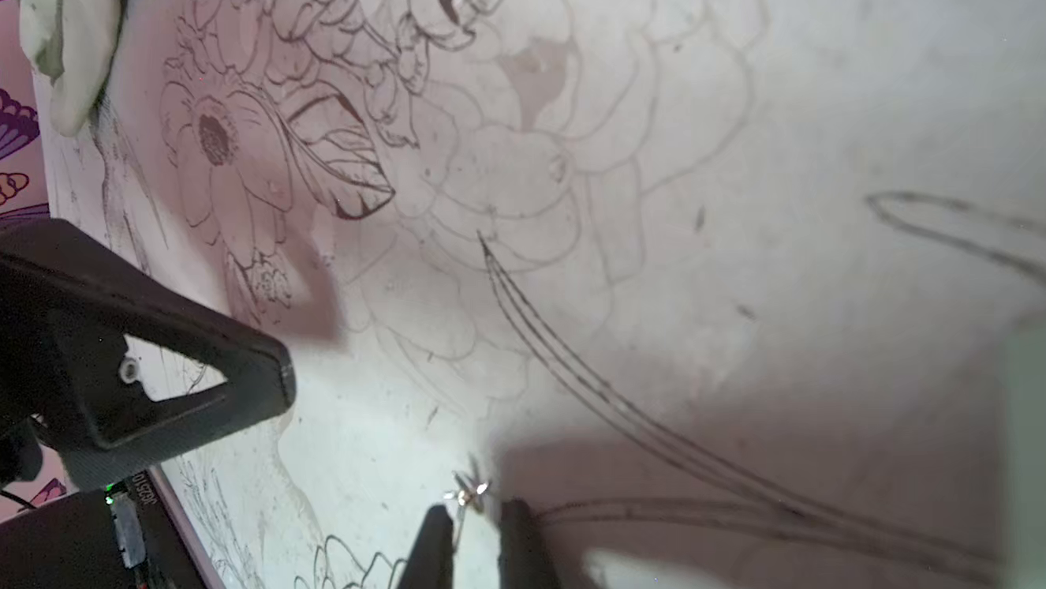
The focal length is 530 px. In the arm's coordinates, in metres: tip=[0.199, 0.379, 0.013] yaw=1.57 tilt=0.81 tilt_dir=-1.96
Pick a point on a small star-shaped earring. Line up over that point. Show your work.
Small star-shaped earring: at (473, 490)
Going straight down, the gripper lands at: (504, 517)
Gap right in the picture ≈ -0.008 m
Gap up in the picture ≈ 0.001 m
Picture right, in the arm's axes = (cos(yaw), sin(yaw)) = (cos(1.57), sin(1.57)) = (0.001, 1.000)
Picture up, in the arm's axes = (-sin(yaw), cos(yaw)) = (-1.000, 0.001)
Move = gap right · picture right + gap up · picture up = -0.008 · (0.001, 1.000) + 0.001 · (-1.000, 0.001) = (-0.001, -0.008) m
Target = tip + move = (0.199, 0.379) + (-0.001, -0.008) = (0.198, 0.371) m
Length of the move = √((-0.001)² + (-0.008)²) = 0.008 m
Lined up to begin with (within 0.02 m)? 0.008 < 0.02, so yes
